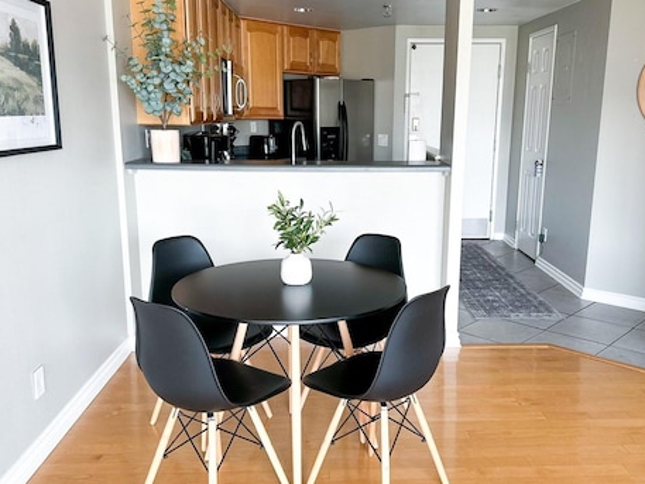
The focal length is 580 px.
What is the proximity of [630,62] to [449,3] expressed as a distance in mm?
1526

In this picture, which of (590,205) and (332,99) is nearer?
(590,205)

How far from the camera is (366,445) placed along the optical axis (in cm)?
254

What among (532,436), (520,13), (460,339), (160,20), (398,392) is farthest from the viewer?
(520,13)

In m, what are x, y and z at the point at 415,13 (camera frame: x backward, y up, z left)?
(-5.13, 2.03, -0.83)

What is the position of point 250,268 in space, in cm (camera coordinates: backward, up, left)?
(-266, -12, 32)

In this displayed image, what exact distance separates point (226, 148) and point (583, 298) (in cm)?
302

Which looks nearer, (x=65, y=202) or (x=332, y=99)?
(x=65, y=202)

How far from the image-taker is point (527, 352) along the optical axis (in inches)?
139

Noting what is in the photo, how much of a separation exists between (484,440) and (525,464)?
0.73ft

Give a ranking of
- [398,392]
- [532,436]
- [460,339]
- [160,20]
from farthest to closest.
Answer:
[460,339] → [160,20] → [532,436] → [398,392]

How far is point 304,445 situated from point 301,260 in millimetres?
830

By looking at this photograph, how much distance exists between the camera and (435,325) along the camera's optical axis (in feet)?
6.55

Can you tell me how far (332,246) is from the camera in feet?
12.1

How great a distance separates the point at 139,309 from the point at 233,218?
177cm

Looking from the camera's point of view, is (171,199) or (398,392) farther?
(171,199)

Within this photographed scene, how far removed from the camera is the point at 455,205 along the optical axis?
345 centimetres

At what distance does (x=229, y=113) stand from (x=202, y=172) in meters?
1.26

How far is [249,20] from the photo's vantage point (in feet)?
17.1

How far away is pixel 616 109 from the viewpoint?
417 cm

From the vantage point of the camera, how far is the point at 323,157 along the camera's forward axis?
5.95m

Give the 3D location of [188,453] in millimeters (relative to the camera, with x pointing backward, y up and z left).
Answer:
(-2502, -895, 565)

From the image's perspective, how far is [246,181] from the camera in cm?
357
